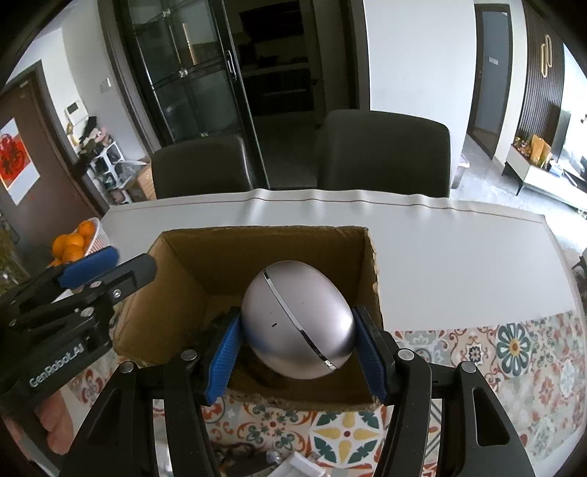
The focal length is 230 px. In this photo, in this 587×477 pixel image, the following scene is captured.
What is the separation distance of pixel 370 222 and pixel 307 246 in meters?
0.240

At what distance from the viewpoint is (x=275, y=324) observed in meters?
0.097

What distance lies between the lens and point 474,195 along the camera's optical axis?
4.838ft

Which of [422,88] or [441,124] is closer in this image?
[441,124]

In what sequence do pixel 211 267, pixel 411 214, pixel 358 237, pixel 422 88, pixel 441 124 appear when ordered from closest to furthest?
pixel 358 237 → pixel 211 267 → pixel 411 214 → pixel 441 124 → pixel 422 88

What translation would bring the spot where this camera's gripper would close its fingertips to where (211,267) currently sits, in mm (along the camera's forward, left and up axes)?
(144, 110, 18)

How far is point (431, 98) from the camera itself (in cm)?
84.2

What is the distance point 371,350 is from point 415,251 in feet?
1.083

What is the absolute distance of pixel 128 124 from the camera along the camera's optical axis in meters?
1.154

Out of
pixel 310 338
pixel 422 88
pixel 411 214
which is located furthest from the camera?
pixel 422 88

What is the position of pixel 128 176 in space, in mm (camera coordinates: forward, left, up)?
(1352, 1333, 606)

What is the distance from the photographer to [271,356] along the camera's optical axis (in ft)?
0.309

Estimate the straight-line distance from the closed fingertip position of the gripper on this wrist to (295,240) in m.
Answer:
0.094

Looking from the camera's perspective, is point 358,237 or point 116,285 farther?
point 358,237

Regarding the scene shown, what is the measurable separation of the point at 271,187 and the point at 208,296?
151.2 centimetres

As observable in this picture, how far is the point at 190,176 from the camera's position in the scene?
57.5cm

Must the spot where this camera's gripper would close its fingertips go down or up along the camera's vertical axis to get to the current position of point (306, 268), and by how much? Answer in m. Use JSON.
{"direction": "up", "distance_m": 0.028}

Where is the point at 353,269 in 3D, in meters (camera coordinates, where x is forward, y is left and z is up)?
(0.234, -0.060, -0.018)

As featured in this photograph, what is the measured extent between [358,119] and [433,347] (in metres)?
0.565

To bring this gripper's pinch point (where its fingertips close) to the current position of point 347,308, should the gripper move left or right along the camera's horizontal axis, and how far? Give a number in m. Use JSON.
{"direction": "right", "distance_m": 0.024}

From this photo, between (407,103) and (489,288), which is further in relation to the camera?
(407,103)

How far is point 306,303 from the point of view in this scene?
0.329 feet

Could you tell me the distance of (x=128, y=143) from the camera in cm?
129.3

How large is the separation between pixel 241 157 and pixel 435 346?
56.3cm

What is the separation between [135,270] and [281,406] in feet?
0.410

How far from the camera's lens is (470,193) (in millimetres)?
1494

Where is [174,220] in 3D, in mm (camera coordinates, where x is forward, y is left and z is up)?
(505, 308, 81)
